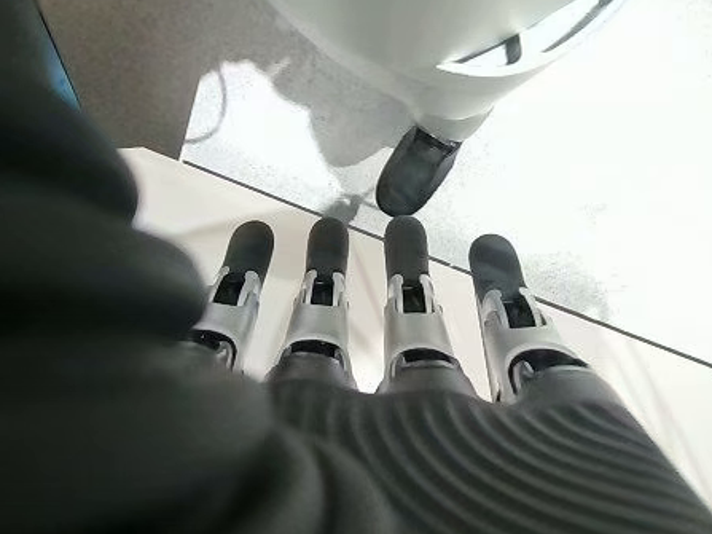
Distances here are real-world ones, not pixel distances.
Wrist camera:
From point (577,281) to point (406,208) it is 20.3cm.
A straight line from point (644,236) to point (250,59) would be 48.9cm long.
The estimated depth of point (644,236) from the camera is 55.7cm.
